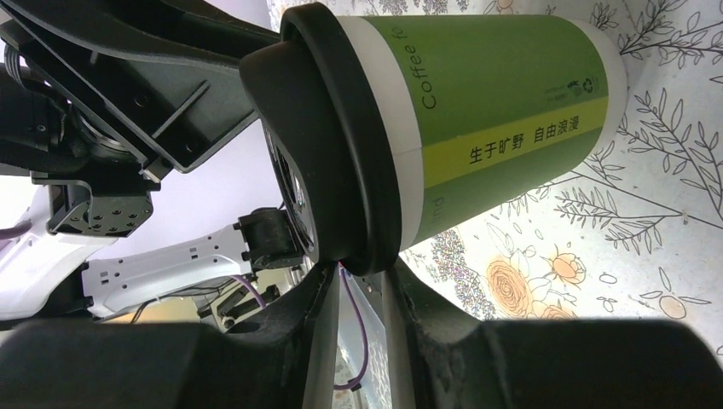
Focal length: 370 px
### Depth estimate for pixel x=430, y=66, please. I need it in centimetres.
9.7 centimetres

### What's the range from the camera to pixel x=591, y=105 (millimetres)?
124 millimetres

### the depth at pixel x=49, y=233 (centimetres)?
29.6 centimetres

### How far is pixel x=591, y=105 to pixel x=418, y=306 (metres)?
0.095 metres

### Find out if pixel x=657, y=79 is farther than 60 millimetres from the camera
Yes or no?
yes

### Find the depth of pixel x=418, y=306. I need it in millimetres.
84 millimetres

